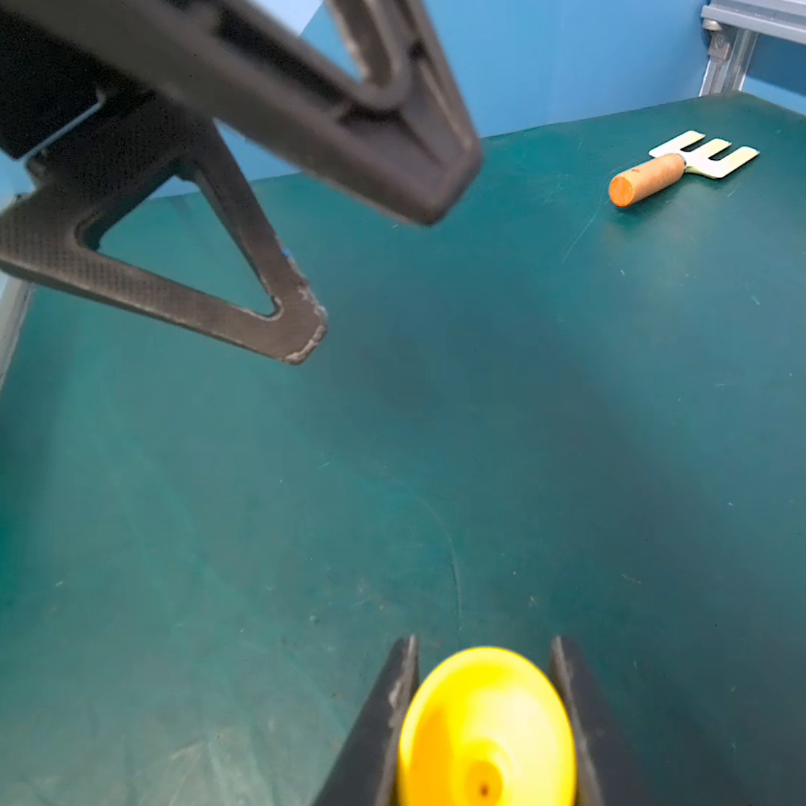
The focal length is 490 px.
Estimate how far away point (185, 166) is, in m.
0.126
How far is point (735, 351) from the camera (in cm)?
27.3
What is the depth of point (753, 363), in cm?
26.6
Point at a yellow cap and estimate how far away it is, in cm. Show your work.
Pixel: (485, 752)
Opposite edges: (399, 752), (574, 752)
Span in the image = 574 - 399 = 175 px
Real span ≈ 2.6 cm
Distance = focal length · real span / span in the image = 490 · 2.6 / 175 = 7.3 cm
